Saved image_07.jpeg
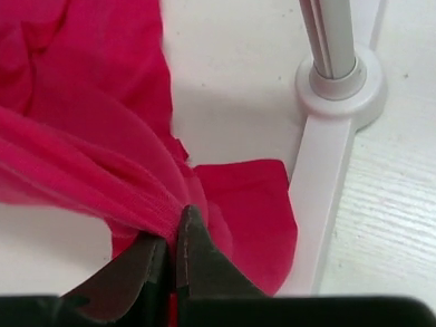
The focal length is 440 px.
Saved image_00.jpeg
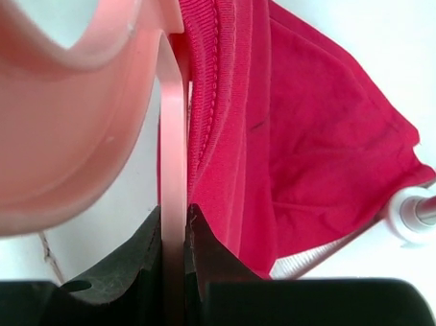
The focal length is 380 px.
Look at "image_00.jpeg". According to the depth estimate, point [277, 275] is 38.9 centimeters from the camera.
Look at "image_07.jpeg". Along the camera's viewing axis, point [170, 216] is 13.0 centimeters out.
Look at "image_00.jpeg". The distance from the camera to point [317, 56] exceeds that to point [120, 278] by 35.2 centimeters.
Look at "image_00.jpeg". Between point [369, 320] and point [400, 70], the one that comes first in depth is point [369, 320].
